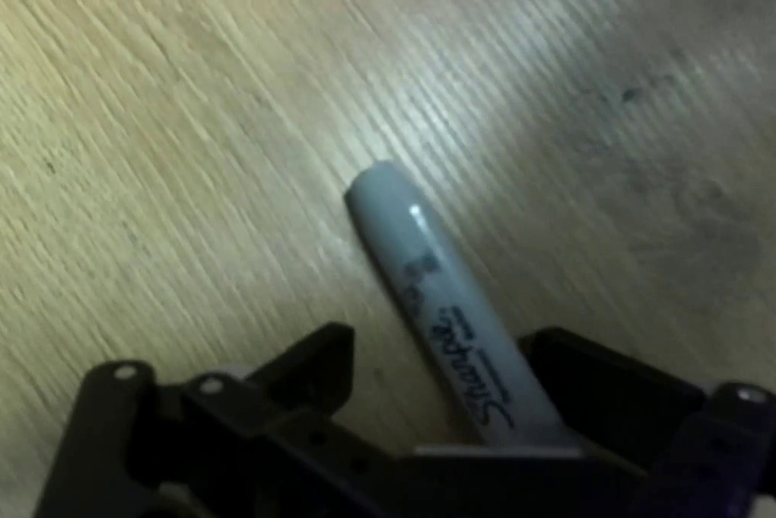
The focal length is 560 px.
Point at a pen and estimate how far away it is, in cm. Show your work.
Pixel: (455, 311)
Edge pixels: (419, 338), (487, 297)
Span in pixels = √((487 − 419)² + (338 − 297)²) = 79 px
Real span ≈ 2.0 cm
Depth = focal length × real span / span in pixels = 560 × 2.0 / 79 = 14.2 cm
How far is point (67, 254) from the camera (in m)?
0.15
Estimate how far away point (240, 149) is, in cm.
15.3
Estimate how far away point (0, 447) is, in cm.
15.0
